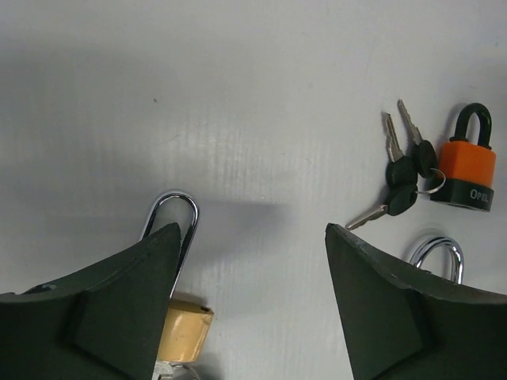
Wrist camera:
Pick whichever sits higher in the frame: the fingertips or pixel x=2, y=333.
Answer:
The fingertips.
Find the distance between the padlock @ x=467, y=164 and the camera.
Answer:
20.0 centimeters.
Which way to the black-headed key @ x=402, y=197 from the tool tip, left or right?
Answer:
Right.
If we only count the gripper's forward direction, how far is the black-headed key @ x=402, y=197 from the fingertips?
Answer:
4.0 centimeters.
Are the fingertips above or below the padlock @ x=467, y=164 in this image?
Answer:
Below.
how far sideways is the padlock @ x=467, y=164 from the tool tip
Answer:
14.0 centimeters right.
